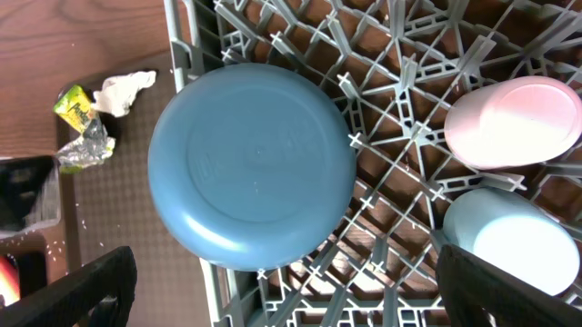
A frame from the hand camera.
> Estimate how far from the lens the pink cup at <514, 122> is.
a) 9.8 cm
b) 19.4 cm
b
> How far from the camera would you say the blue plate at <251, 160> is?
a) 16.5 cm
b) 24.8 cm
b
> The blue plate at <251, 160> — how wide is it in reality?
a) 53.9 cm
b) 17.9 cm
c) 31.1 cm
b
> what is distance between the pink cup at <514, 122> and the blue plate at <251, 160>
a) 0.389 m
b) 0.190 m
b
